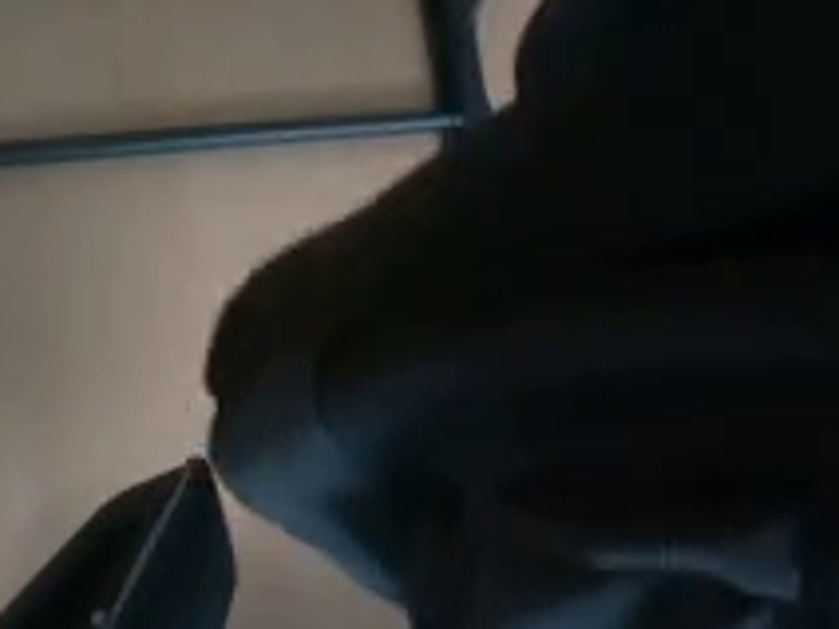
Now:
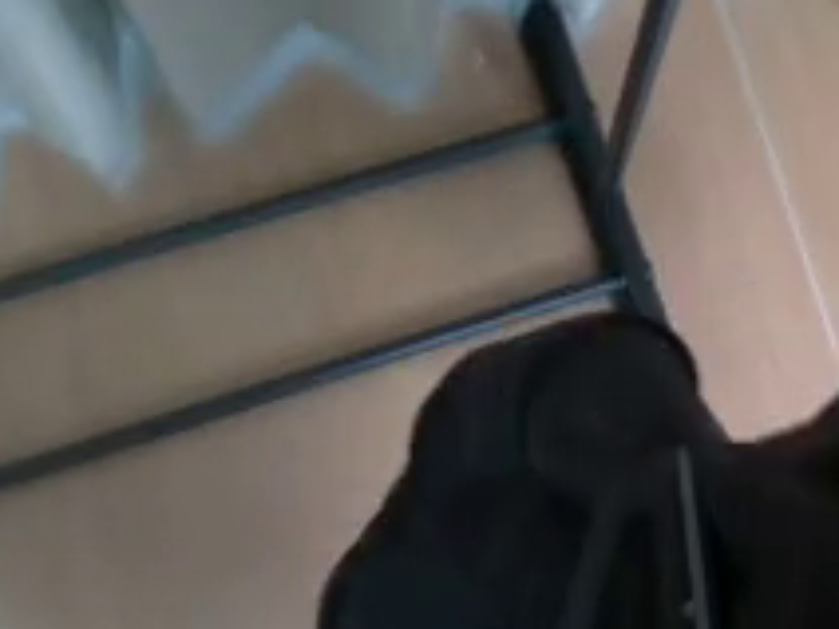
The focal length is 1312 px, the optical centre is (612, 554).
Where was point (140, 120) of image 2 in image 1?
out of view
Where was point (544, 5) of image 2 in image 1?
out of view
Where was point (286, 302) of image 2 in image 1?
[71, 57]
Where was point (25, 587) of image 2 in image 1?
out of view
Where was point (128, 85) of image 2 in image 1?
out of view
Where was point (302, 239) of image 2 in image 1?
out of view
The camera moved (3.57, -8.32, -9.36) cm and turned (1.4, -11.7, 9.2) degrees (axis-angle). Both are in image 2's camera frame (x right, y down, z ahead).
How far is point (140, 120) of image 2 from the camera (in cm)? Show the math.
In image 1: out of view, so can't triangulate
Estimated depth ≈ 121.8 cm
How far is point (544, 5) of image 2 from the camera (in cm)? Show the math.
In image 1: out of view, so can't triangulate
Estimated depth ≈ 126.7 cm
